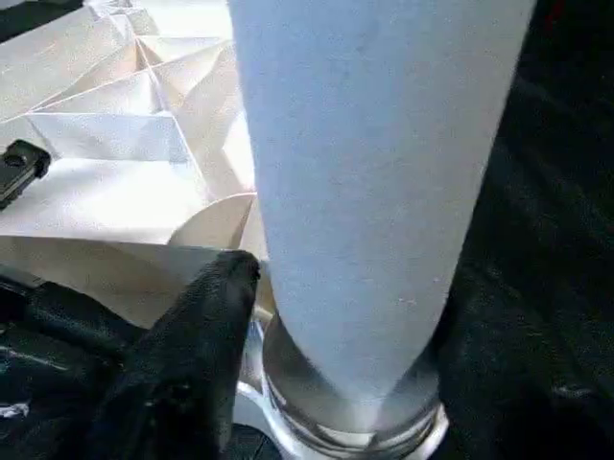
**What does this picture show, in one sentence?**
It shows a close-up of a pale, tapered tube set in a round fitting beside a white ribbed structure, with dark gripper parts around it.

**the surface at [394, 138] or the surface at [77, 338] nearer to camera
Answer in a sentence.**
Checking the surface at [394, 138] against the surface at [77, 338], the one with less depth is the surface at [394, 138].

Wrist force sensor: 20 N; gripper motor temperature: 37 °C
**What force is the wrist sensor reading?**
The wrist force sensor reads 20 N.

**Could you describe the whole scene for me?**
A smooth, pale tapered tube stands in a round, ring-shaped fitting, with dark gripper parts close to it. Behind it on the left is a white structure with many raised ribs, and the right side is mostly dark.

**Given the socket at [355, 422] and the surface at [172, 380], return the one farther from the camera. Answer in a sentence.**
Between the socket at [355, 422] and the surface at [172, 380], the object deeper in the scene is the socket at [355, 422].

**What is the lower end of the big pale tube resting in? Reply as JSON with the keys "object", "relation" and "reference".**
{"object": "pale tube", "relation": "in", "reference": "round ring-shaped fitting"}

